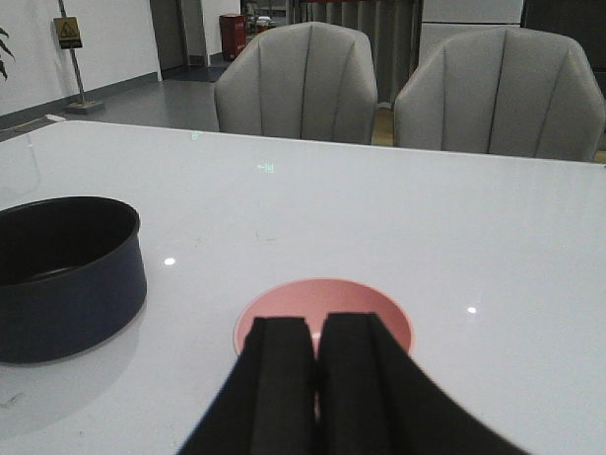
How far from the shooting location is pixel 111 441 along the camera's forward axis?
0.35m

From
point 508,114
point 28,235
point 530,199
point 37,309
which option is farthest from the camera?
point 508,114

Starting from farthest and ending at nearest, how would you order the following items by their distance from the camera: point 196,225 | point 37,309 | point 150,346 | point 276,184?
point 276,184
point 196,225
point 150,346
point 37,309

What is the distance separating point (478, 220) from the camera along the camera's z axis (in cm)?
64.6

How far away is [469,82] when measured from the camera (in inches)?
49.13

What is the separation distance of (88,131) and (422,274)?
0.82m

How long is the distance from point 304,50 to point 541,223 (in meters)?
0.99

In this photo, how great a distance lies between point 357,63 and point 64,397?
44.86 inches

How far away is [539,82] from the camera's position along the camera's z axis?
118.0cm

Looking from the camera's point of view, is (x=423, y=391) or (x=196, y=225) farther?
(x=196, y=225)

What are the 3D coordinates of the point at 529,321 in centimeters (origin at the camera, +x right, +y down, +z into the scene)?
(21.3, 8.8, 46.2)

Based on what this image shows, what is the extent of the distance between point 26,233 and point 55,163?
0.41 meters

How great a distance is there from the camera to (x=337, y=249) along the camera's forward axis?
1.927 ft

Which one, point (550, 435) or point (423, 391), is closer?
point (423, 391)

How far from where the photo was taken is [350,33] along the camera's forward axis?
1373 mm

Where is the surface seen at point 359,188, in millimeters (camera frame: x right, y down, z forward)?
(87, -61, 752)

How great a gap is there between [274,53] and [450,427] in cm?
145.8

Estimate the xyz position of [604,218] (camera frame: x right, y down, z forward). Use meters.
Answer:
(0.395, -0.012, 0.640)

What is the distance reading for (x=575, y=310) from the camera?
47.5 cm

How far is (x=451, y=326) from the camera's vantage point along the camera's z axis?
0.46 metres

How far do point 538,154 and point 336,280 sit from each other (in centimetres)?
97.9

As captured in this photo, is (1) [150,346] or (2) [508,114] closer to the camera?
(1) [150,346]

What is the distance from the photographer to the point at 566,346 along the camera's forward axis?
0.43 meters
